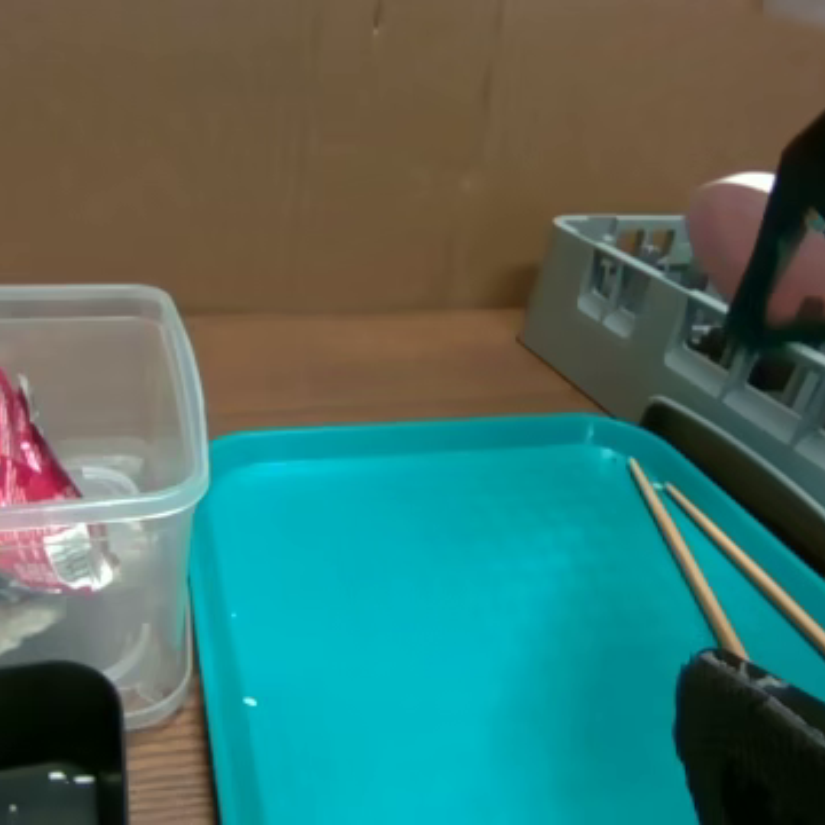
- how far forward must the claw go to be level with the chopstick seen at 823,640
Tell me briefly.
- 18.8cm forward.
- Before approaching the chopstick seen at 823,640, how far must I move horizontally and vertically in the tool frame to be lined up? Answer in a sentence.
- Move 22.9cm to the right and 17.0cm down.
